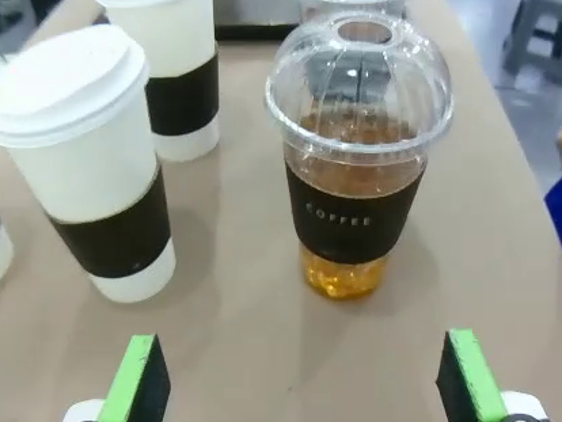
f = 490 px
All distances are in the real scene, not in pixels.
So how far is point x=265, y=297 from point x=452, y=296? roughly 12.7 centimeters
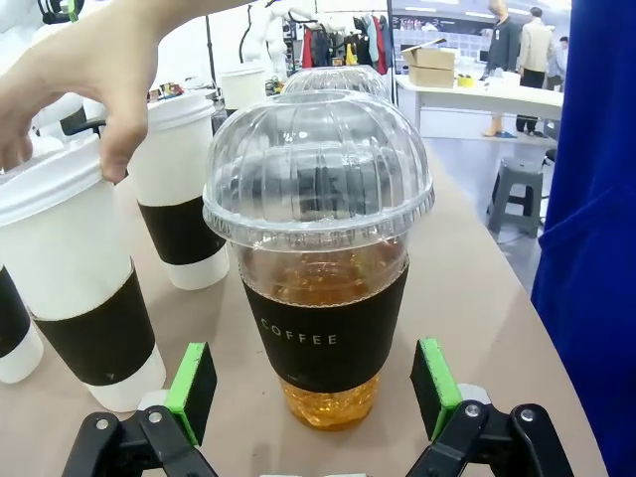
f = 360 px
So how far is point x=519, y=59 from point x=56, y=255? roughly 506.3 centimeters
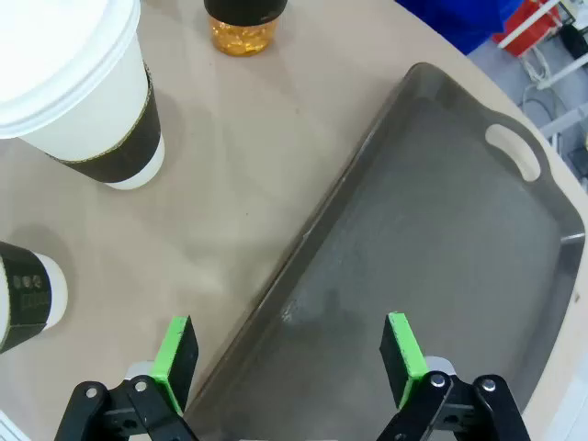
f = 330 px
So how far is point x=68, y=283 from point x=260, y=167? roughly 18.2 centimeters
